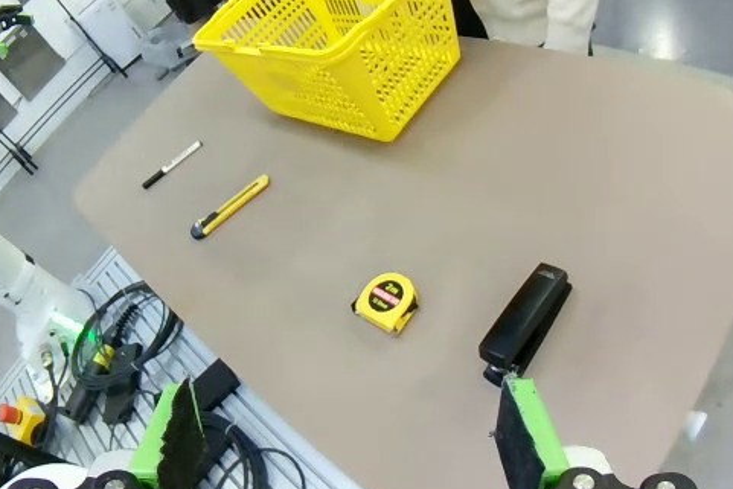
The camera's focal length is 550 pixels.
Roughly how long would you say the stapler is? 4.7 in
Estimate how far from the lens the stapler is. 18.3 in
